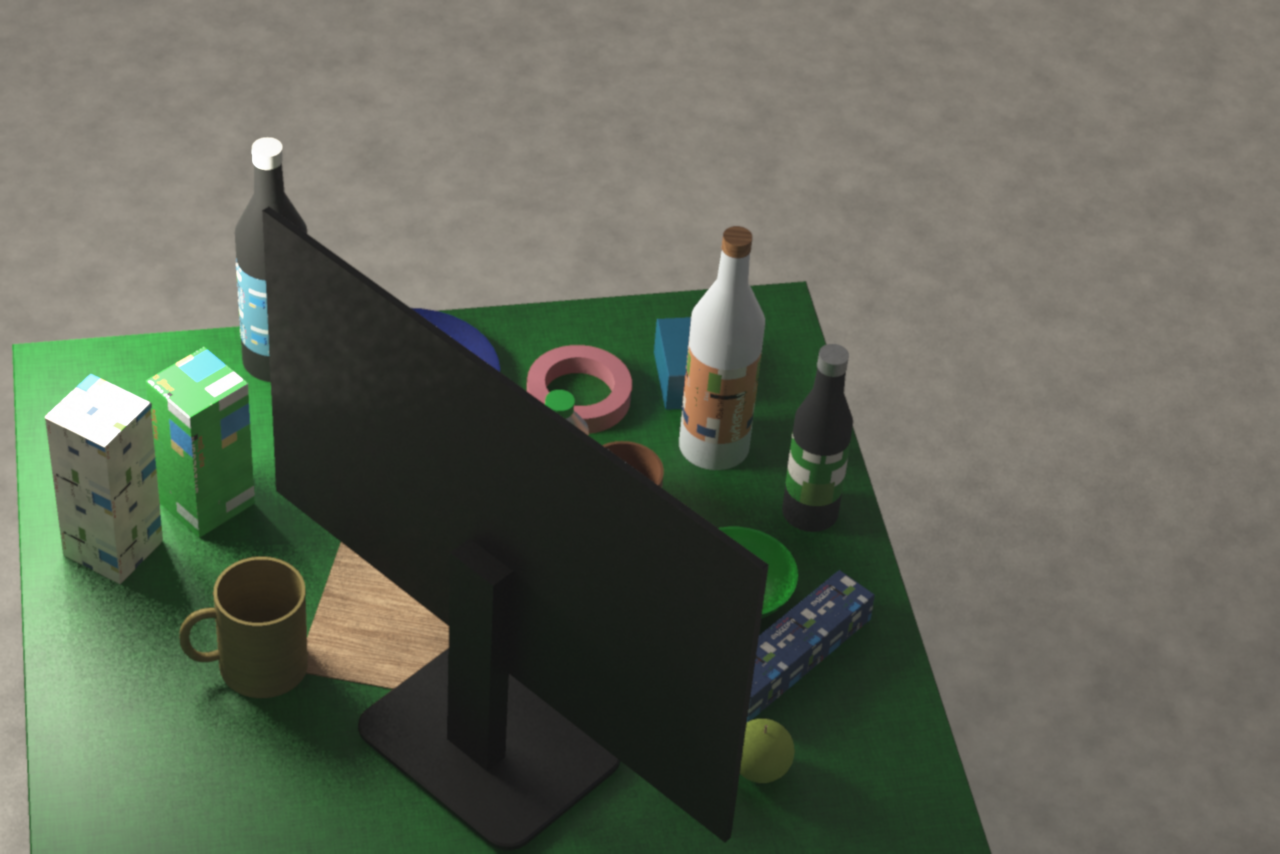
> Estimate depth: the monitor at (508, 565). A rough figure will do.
250 centimeters
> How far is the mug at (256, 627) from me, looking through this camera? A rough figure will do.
266 centimeters
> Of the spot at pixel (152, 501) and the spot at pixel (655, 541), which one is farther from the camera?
the spot at pixel (152, 501)
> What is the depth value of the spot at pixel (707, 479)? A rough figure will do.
298 centimeters
